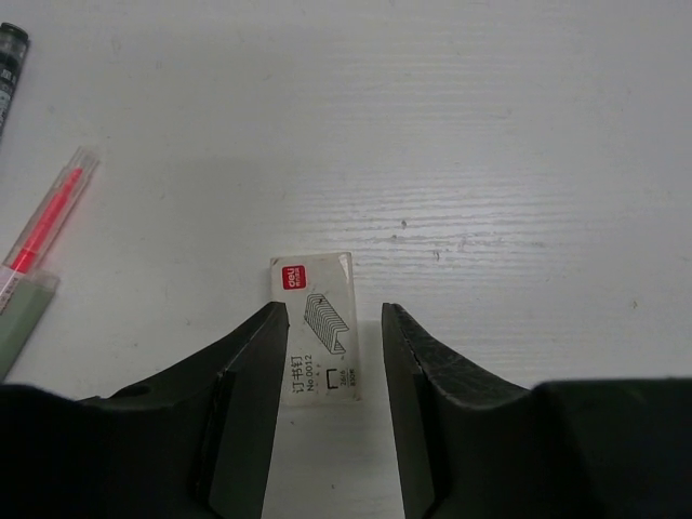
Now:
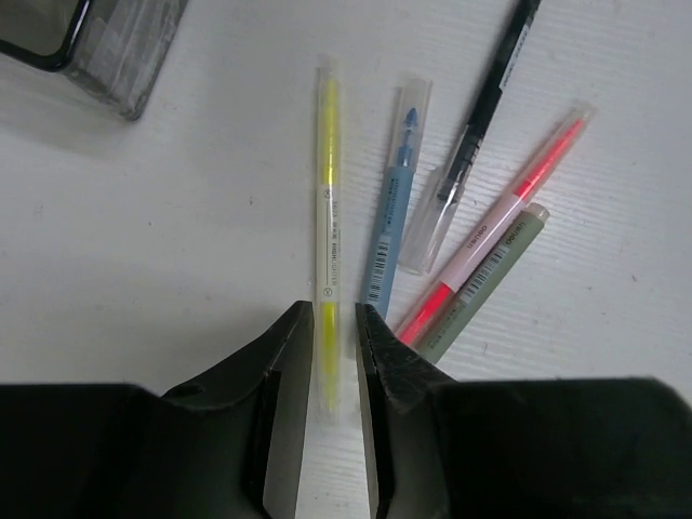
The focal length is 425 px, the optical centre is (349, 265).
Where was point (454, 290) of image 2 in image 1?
out of view
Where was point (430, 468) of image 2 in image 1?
on the gripper
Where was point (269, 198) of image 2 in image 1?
out of view
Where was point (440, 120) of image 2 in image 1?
out of view
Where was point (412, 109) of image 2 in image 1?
out of view
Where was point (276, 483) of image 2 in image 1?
on the gripper
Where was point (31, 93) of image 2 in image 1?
out of view
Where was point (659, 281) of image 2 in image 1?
[208, 326]
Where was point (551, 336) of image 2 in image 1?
hidden
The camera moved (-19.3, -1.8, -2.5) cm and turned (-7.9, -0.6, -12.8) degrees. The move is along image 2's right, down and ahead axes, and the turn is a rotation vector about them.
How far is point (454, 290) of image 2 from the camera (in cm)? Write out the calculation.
Same point in image 1: out of view, so can't triangulate
Estimated depth ≈ 17.8 cm
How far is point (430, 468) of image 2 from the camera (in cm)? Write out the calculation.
Same point in image 1: it moves with the camera, so can't triangulate
Estimated depth ≈ 4.0 cm
